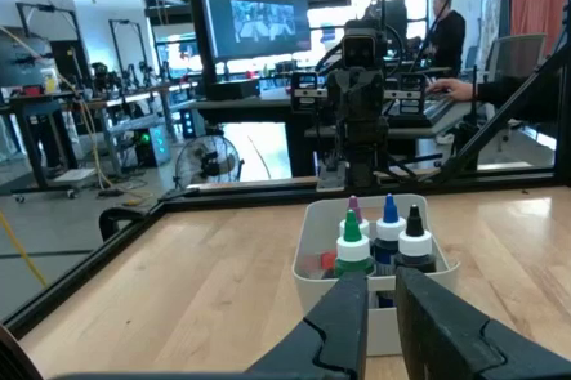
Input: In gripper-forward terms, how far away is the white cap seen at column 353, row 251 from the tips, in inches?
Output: about 8.4 inches
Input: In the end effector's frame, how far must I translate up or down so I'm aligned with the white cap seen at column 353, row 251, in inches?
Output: 3.8 inches down
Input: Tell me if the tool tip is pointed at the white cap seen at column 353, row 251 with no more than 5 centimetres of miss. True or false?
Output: false
